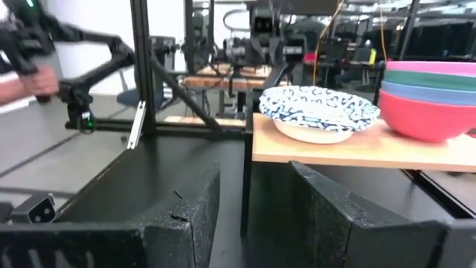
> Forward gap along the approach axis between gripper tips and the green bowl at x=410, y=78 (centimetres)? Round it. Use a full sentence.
Moving straight along its axis, the tool tip reaches the level of the green bowl at x=410, y=78 after 29 centimetres.
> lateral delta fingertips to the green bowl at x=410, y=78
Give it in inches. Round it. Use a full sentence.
The lateral offset of the green bowl at x=410, y=78 from the gripper fingertips is 10 inches to the right.
